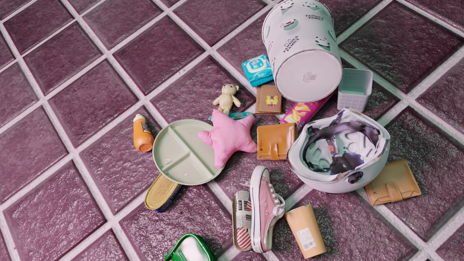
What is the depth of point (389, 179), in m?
0.887
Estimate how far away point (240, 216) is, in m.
0.873
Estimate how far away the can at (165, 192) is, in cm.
101.3
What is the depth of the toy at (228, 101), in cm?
109.8
